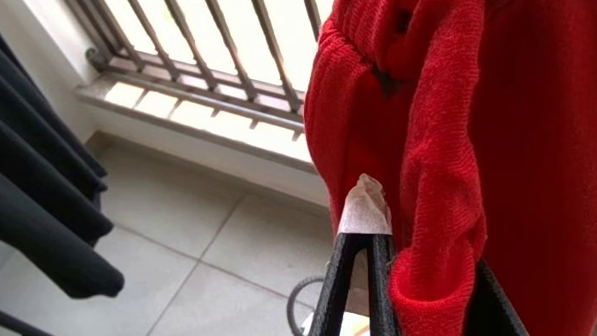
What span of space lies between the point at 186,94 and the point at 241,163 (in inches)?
9.25

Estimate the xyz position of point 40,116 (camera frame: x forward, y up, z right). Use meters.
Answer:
(0.963, 0.082, -0.420)

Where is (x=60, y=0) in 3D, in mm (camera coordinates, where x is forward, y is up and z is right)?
(1604, 446, -636)

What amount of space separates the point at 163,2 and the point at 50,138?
58.8cm

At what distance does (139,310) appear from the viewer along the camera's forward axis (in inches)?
60.00

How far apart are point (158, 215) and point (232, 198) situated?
0.765ft

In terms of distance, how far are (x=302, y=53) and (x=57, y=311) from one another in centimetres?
101.0

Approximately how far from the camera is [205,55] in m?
1.487

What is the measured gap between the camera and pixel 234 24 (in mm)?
1326

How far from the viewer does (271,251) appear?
152.7 centimetres

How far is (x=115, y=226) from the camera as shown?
1.746 metres

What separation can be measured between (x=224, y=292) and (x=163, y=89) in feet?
1.938

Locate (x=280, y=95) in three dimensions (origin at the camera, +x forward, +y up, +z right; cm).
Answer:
(140.8, 17.9, -4.1)

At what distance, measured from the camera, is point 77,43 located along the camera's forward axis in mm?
1673

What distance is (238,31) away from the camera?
134.3cm

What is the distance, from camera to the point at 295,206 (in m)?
1.581

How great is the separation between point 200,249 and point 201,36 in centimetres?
58.1

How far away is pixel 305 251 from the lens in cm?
149.5
